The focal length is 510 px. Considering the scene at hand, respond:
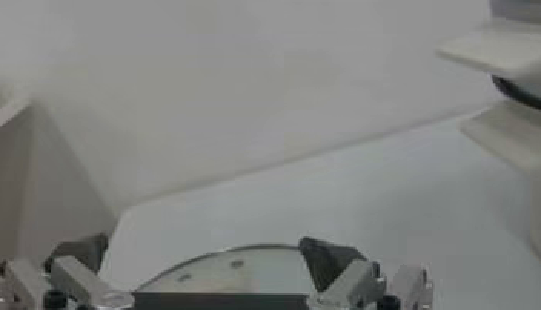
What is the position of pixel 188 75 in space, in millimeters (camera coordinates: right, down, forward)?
(-113, -108, 680)

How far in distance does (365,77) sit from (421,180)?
170 mm

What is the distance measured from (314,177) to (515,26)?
36.9 centimetres

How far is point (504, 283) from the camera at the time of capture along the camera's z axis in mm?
423

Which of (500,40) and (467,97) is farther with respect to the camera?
(467,97)

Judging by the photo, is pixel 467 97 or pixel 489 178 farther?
pixel 467 97

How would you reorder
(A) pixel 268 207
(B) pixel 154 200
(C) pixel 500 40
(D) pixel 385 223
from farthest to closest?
(B) pixel 154 200
(A) pixel 268 207
(D) pixel 385 223
(C) pixel 500 40

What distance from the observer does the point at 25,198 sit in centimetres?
74.1

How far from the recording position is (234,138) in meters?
0.715

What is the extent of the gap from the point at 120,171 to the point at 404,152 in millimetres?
391

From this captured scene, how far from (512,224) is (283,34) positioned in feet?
1.123

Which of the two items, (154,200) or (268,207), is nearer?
(268,207)

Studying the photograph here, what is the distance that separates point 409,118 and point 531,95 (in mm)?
377

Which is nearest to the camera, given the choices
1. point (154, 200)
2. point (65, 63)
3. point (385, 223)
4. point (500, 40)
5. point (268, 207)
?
point (500, 40)

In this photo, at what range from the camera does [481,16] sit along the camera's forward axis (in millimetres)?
668

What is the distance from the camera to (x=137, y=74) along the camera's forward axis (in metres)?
0.676

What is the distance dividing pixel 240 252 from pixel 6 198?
428 millimetres

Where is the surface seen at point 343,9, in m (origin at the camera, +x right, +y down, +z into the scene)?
(0.091, -0.185, 0.656)

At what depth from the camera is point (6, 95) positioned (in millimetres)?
674

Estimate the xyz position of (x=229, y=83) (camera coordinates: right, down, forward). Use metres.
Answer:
(-0.057, -0.097, 0.685)

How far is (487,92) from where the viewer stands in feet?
2.302

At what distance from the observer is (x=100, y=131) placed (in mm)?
705

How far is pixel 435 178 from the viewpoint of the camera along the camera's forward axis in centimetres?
57.9
